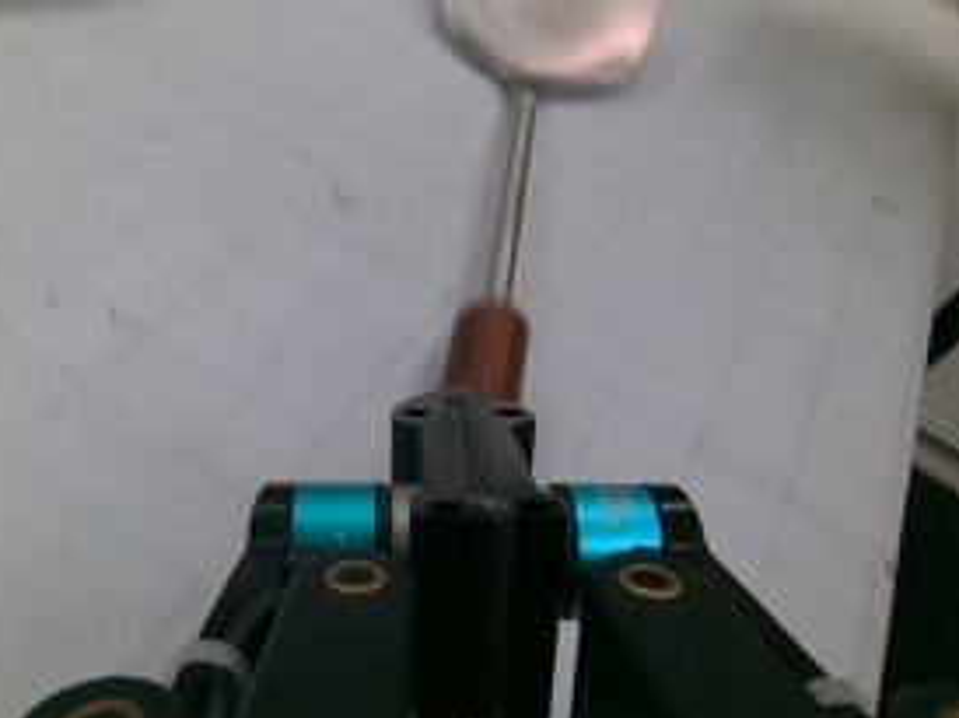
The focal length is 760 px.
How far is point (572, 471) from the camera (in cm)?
17.2
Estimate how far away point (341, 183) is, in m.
0.214
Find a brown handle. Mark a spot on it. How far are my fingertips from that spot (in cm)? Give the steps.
Where the fingertips would meet: at (446, 470), depth ≈ 11.4 cm
Brown handle: at (488, 344), depth ≈ 17.6 cm
Forward = object depth - fingertip depth = 17.6 - 11.4 = 6.2 cm
Right of the fingertips ≈ 1.5 cm
Down from the fingertips ≈ -2.5 cm
Total distance = √(forward² + right² + down²) = √(6.2² + 1.5² + (-2.5)²) = 6.9 cm
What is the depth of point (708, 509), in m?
0.174
